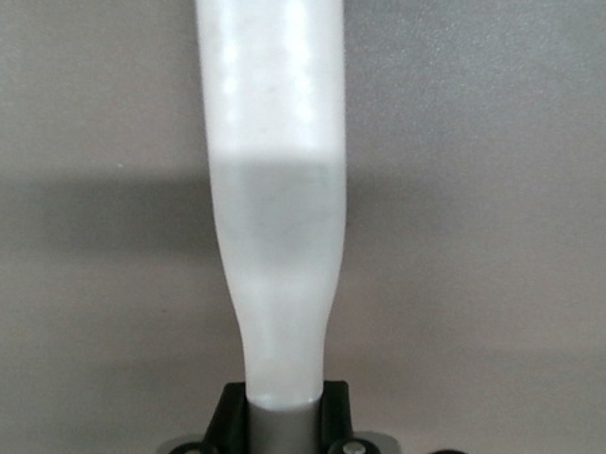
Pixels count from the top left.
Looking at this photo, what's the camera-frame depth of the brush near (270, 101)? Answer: 12.2 cm.
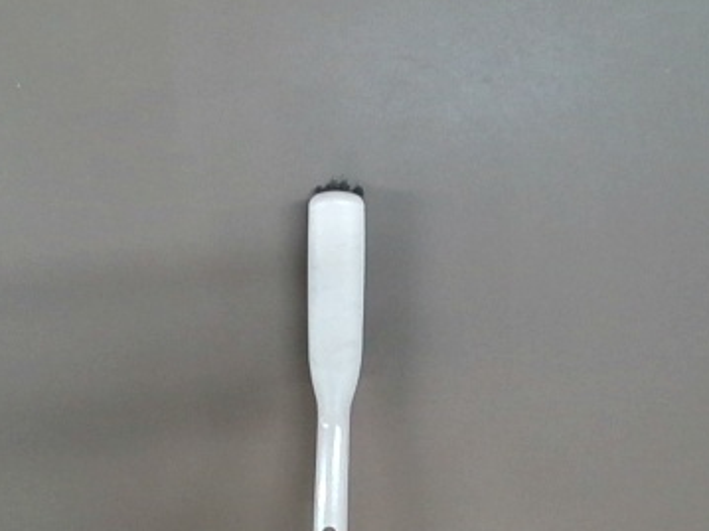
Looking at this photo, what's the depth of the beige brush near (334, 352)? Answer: 54.3 cm.
